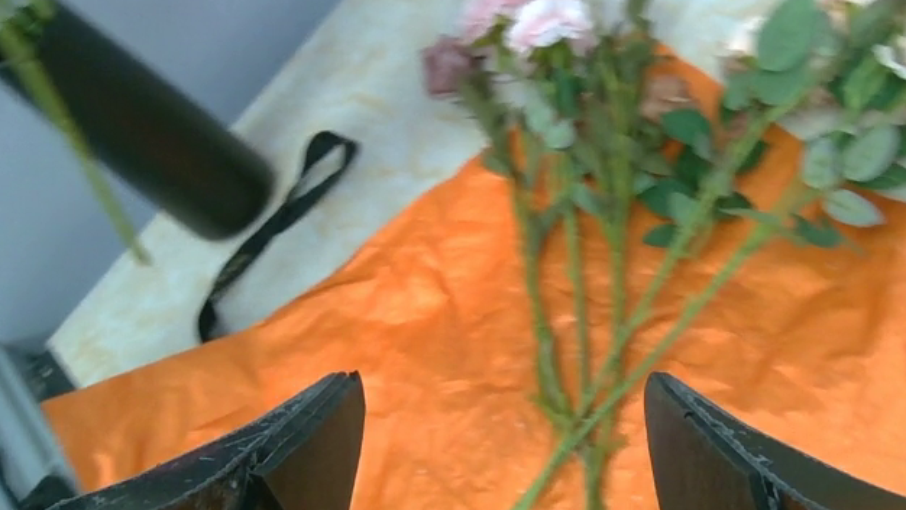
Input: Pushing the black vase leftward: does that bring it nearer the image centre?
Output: no
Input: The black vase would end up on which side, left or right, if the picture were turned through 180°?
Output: right
